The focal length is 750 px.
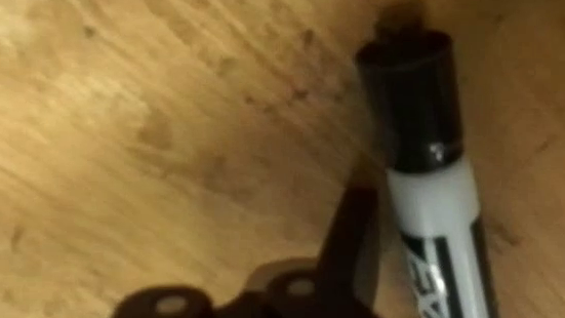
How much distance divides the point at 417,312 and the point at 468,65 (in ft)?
0.198

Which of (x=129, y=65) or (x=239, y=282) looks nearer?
(x=129, y=65)

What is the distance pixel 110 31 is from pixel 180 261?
5.1 cm

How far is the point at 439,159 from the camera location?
13.6 cm

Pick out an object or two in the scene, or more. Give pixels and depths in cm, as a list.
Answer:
- marker pen (437, 199): 13.9 cm

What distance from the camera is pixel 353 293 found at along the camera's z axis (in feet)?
0.394

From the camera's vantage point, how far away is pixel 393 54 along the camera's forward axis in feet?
0.430

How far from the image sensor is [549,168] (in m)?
0.154

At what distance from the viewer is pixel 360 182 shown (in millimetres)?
157

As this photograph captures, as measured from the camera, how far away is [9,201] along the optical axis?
0.531ft

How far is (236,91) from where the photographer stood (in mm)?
149

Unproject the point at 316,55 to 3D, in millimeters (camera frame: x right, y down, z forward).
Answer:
(7, -20, 145)

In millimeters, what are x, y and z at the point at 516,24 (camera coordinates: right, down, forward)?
(45, -26, 140)

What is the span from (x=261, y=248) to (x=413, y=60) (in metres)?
0.058

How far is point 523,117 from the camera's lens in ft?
0.489

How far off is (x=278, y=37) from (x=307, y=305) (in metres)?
0.054
